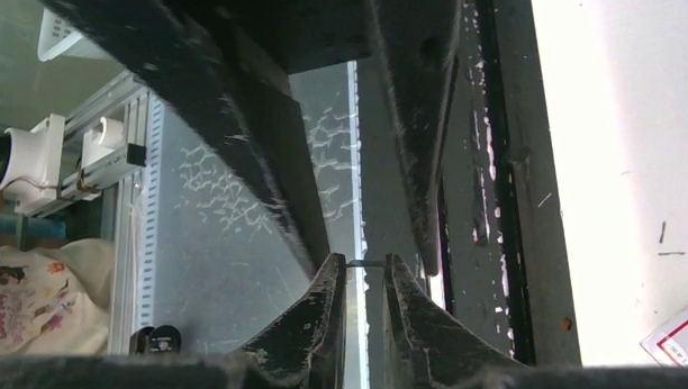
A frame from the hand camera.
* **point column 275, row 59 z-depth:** 16 centimetres
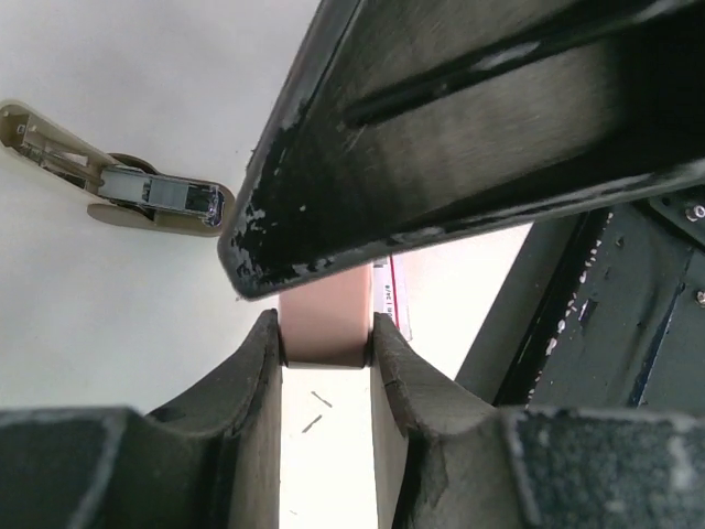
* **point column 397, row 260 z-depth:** 24 centimetres
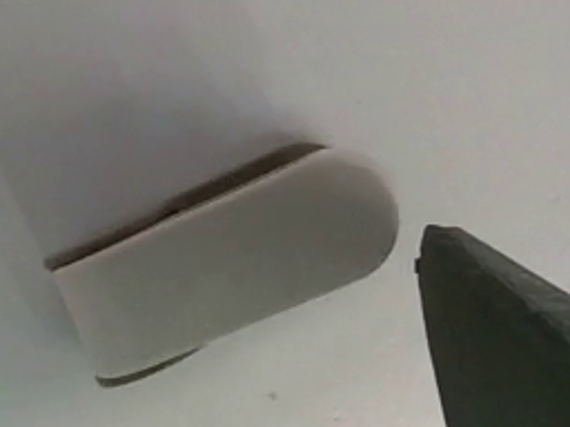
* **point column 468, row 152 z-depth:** 21 centimetres
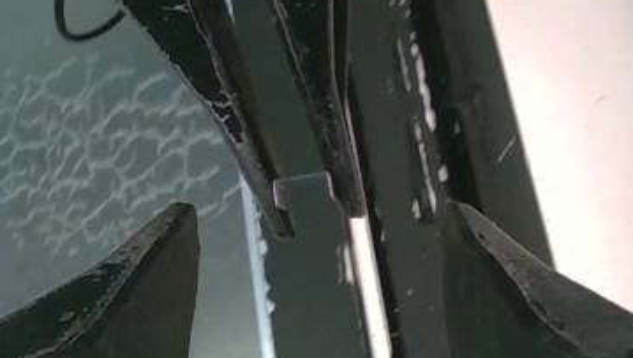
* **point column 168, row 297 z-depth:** 12 centimetres
